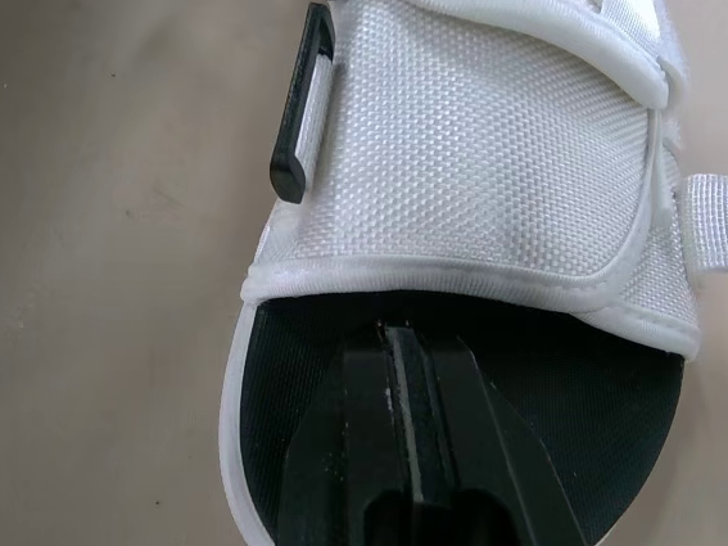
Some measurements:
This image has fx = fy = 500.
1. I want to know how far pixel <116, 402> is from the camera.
around 9.9 cm
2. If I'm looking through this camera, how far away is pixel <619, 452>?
around 10.5 cm
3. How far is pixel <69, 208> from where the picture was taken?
around 11.7 cm
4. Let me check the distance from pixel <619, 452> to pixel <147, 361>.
around 10.3 cm
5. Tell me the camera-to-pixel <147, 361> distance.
around 10.5 cm
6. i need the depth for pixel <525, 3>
around 10.0 cm
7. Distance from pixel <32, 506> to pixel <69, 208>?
around 6.6 cm
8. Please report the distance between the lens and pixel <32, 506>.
around 8.8 cm
